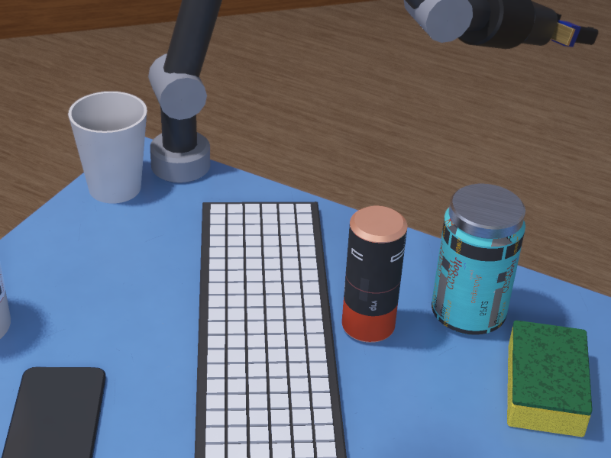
far object the surface at 129,118 vs the sponge at pixel 548,378: The surface at 129,118
the cup at pixel 112,149 depth from viewpoint: 44.4 inches
sensor-to-jar at pixel 478,258 distance: 38.2 inches
the can at pixel 373,273 range from camera: 38.0 inches
